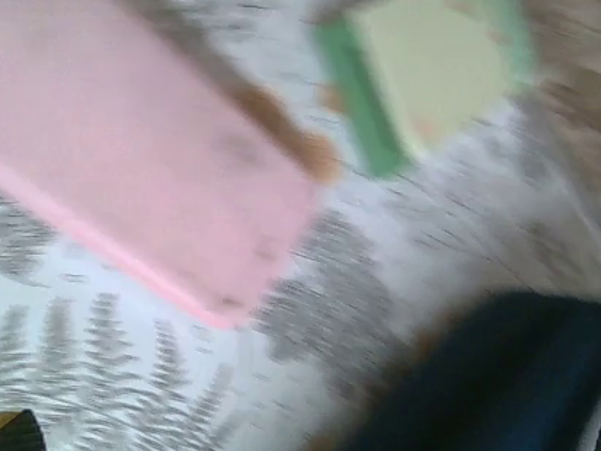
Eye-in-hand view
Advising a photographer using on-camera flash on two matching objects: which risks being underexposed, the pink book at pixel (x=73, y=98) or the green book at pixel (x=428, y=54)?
The green book

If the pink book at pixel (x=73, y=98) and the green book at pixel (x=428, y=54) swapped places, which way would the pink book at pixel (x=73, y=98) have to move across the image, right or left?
Right

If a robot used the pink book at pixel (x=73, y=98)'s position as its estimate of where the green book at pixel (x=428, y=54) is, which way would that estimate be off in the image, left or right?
Left

